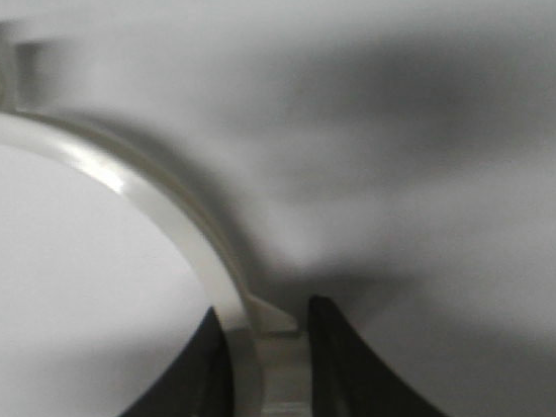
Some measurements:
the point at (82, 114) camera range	4.6 in
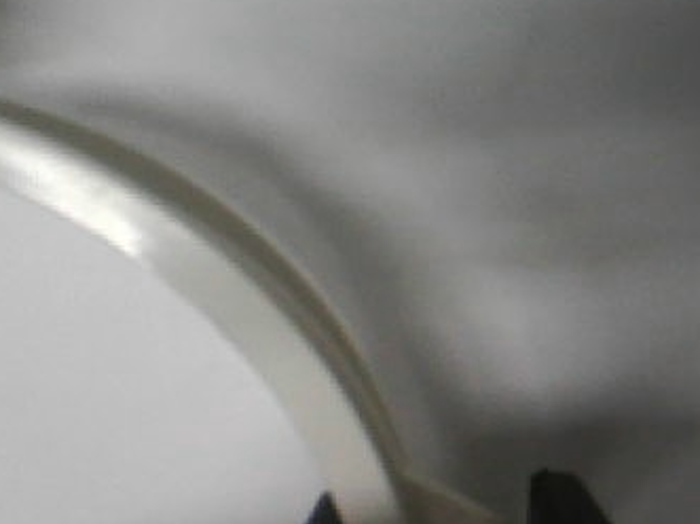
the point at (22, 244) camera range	5.3 in
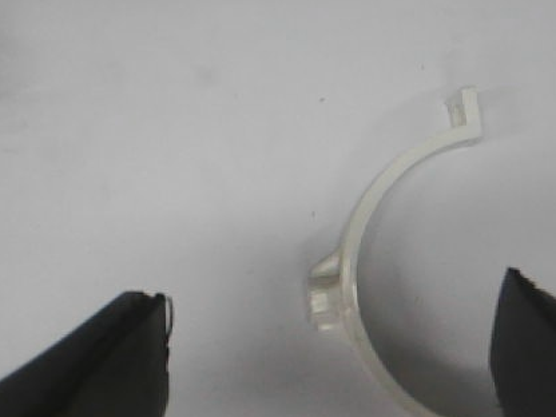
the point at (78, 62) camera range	10.0 in
